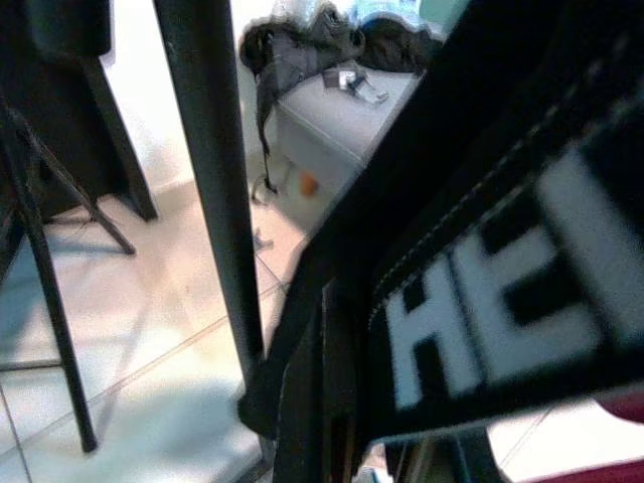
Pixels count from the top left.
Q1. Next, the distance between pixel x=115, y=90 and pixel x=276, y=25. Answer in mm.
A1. Close to 325mm.

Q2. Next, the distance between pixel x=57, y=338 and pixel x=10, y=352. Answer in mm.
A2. Close to 264mm.

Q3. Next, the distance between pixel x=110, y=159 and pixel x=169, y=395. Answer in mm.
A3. Close to 500mm.

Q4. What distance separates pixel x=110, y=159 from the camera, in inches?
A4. Pixel x=110, y=159 sits about 33.6in away.

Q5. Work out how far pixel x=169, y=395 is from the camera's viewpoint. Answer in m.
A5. Somewhere near 0.723m.

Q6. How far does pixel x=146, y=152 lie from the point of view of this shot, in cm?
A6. That's 83.9cm.

